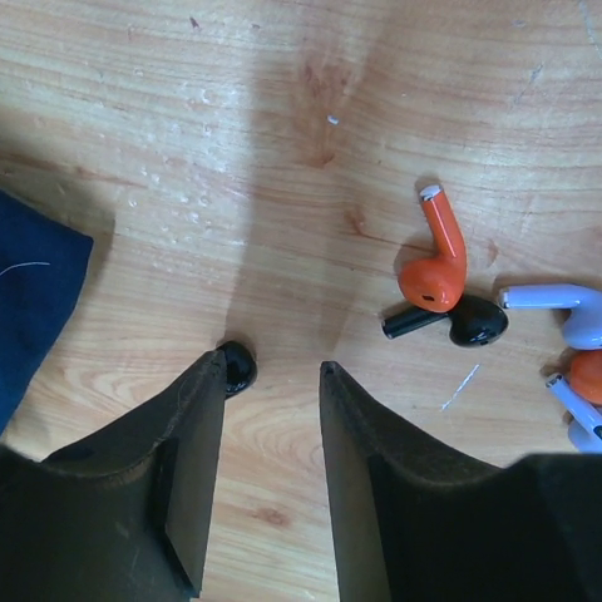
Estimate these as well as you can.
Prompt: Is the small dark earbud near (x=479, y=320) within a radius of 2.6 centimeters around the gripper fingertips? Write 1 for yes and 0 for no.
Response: 0

